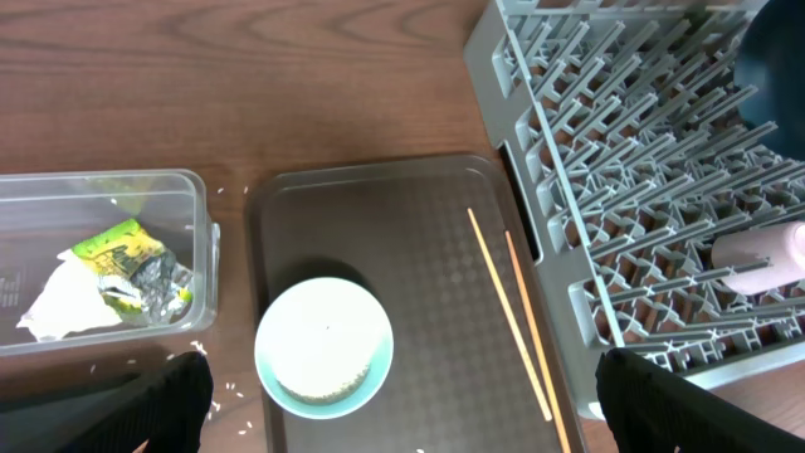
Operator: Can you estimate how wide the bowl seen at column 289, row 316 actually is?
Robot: 11.9 centimetres
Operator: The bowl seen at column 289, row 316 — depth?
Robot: 37.8 centimetres
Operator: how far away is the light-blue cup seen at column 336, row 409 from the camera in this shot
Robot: 35.2 centimetres
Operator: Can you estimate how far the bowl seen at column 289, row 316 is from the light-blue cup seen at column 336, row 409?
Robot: 9.2 centimetres
